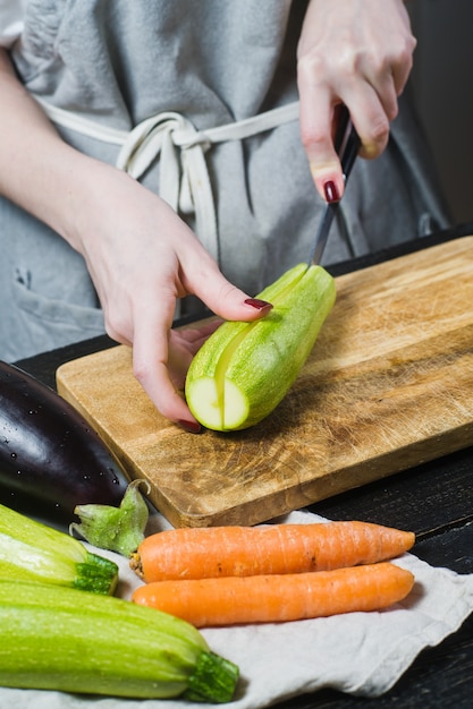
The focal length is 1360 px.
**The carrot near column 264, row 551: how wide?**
3 centimeters

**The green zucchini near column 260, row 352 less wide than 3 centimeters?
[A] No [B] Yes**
A

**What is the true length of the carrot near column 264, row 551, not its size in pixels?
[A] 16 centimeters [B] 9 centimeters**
A

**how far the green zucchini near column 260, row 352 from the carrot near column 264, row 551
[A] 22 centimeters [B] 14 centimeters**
B

